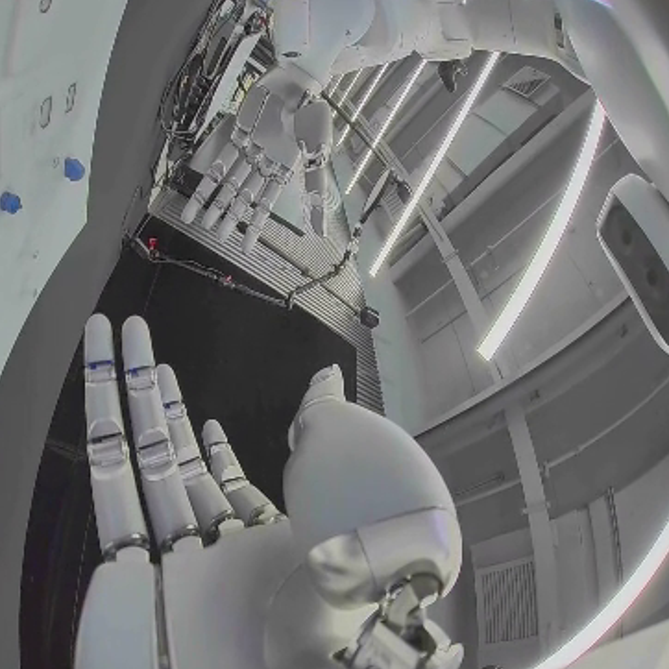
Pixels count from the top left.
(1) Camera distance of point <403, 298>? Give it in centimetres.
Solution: 350.2 centimetres
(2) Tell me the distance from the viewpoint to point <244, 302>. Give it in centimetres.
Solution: 110.7 centimetres
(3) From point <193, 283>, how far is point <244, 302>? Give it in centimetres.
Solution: 25.7 centimetres
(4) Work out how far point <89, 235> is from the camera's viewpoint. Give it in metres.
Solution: 0.272 metres
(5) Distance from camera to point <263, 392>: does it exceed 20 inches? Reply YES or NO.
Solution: YES
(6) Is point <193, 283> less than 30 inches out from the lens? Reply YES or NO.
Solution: NO
